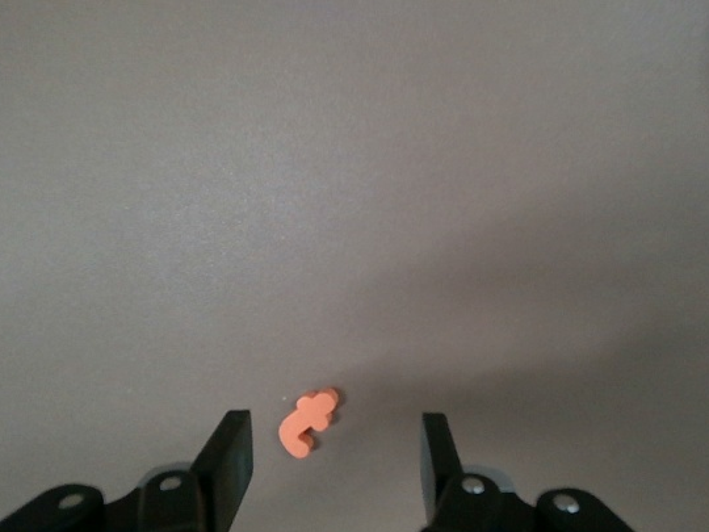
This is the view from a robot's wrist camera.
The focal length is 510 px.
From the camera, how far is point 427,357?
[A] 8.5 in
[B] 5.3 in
[A] 8.5 in
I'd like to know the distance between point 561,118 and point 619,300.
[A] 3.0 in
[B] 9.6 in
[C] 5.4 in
[A] 3.0 in
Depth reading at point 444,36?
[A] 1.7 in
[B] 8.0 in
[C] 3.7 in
[B] 8.0 in
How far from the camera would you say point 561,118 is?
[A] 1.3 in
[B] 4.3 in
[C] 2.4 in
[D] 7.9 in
[D] 7.9 in
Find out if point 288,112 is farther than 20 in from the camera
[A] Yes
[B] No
[B] No
